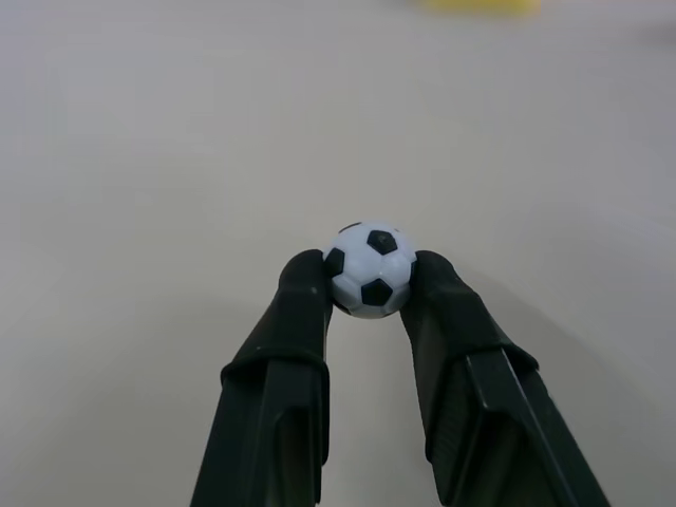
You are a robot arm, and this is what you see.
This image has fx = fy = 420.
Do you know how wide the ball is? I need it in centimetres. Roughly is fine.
About 2 cm.

